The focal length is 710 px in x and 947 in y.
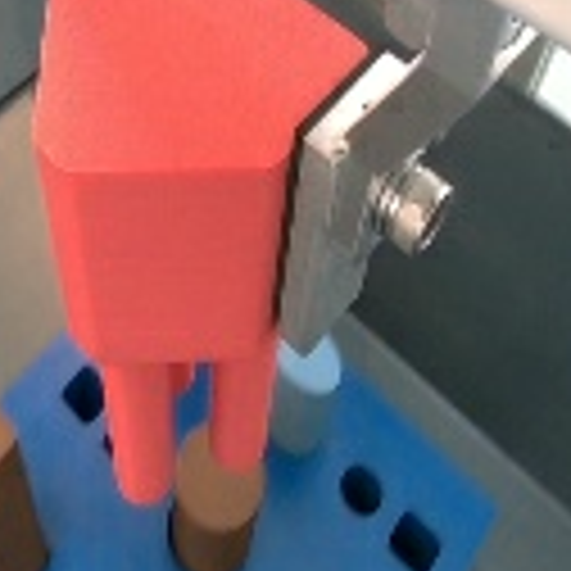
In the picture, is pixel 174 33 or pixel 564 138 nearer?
pixel 174 33

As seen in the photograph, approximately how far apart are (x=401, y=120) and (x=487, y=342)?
13.56 inches

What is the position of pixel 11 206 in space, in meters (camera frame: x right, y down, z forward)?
(-0.199, -0.044, 0.494)

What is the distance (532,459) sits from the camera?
17.81 inches

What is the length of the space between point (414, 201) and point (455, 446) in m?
0.37

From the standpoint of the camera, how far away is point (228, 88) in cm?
11.8

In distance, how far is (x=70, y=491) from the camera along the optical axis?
1.160 feet

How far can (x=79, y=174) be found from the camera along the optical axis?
4.14 inches

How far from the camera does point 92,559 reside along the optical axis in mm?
340

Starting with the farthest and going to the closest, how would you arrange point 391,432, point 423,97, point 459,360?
point 459,360, point 391,432, point 423,97

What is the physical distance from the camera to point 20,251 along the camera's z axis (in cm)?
47.7

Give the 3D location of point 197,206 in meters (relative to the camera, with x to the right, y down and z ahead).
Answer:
(-0.014, -0.009, 0.111)

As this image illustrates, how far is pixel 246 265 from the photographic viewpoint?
0.393 feet

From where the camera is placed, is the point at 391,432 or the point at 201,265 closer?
the point at 201,265

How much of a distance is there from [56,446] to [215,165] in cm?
28.9

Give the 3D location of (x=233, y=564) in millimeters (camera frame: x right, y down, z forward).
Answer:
(-25, 101, 337)

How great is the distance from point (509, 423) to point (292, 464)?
0.15 m

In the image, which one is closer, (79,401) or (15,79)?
(79,401)

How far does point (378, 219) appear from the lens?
11.6 cm

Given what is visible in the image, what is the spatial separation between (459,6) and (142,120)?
0.05m

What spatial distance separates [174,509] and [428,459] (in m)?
0.15

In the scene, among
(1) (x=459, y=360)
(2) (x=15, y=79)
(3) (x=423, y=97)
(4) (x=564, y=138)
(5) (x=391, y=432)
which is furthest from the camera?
(2) (x=15, y=79)

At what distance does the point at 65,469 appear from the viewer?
0.36 metres
